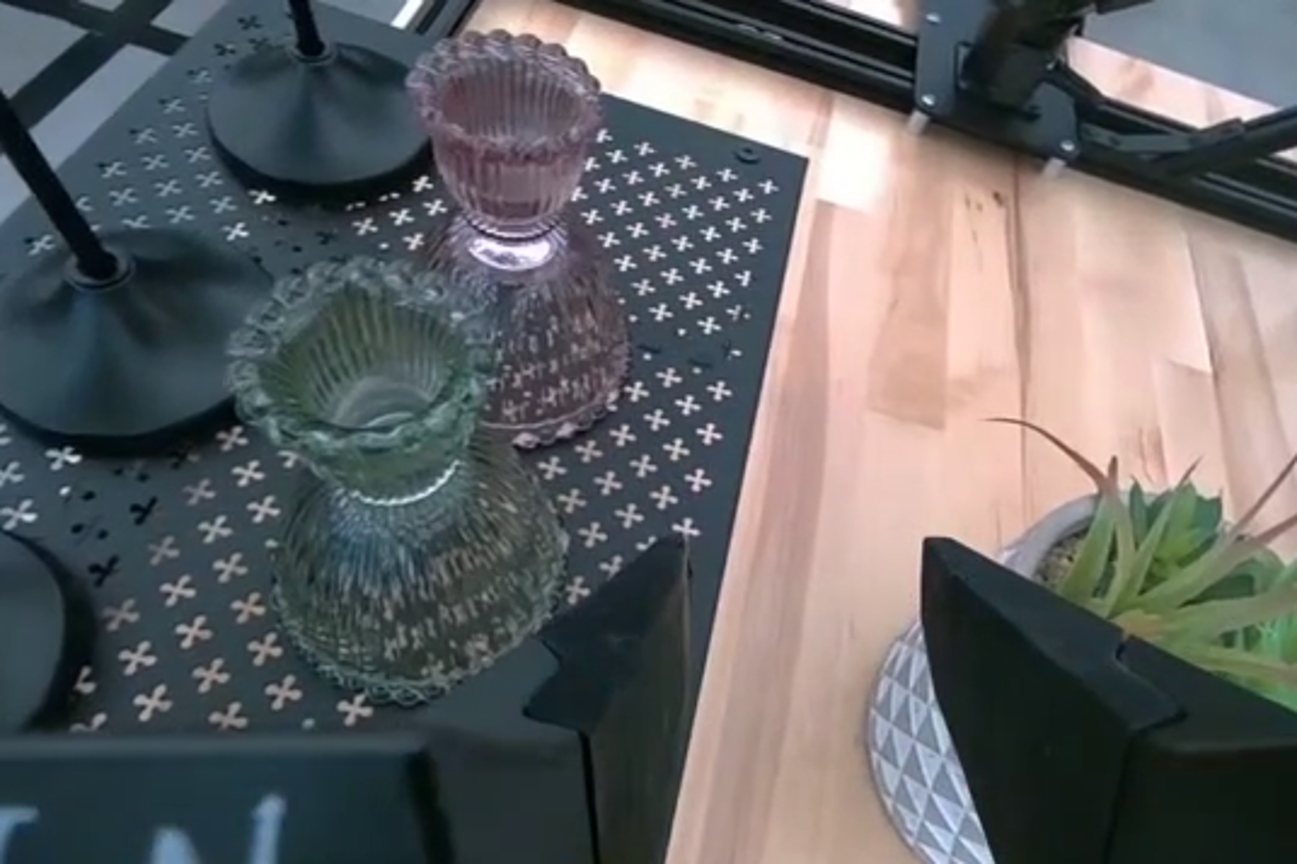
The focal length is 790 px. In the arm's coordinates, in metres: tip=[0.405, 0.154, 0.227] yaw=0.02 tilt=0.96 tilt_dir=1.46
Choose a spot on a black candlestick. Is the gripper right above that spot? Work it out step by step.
Black candlestick: pixel (310, 112)
Spot straight below the gripper: (652, 832)
Offset right in the image ~ -0.134 m
Offset up in the image ~ 0.178 m
Image right, in the arm's axes = (cos(yaw), sin(yaw)) = (cos(0.02), sin(0.02)) = (1.000, 0.020)
Image up, in the arm's axes = (-sin(yaw), cos(yaw)) = (-0.020, 1.000)
Move = offset right * image right + offset up * image up = -0.134 * (1.000, 0.020) + 0.178 * (-0.020, 1.000) = (-0.138, 0.175) m
New position = tip + move = (0.405, 0.154) + (-0.138, 0.175) = (0.267, 0.329) m
Length of the move = sqrt((-0.138)**2 + 0.175**2) = 0.223 m
Lined up (within 0.02 m)? 0.223 >= 0.02, so no
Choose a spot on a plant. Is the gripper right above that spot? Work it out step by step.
Plant: pixel (1257, 615)
Spot straight below the gripper: (652, 832)
Offset right in the image ~ 0.144 m
Offset up in the image ~ 0.033 m
Image right, in the arm's axes = (cos(yaw), sin(yaw)) = (cos(0.02), sin(0.02)) = (1.000, 0.020)
Image up, in the arm's axes = (-sin(yaw), cos(yaw)) = (-0.020, 1.000)
Move = offset right * image right + offset up * image up = 0.144 * (1.000, 0.020) + 0.033 * (-0.020, 1.000) = (0.143, 0.036) m
New position = tip + move = (0.405, 0.154) + (0.143, 0.036) = (0.548, 0.190) m
Length of the move = sqrt(0.143**2 + 0.036**2) = 0.147 m
Lined up (within 0.02 m)? 0.147 >= 0.02, so no
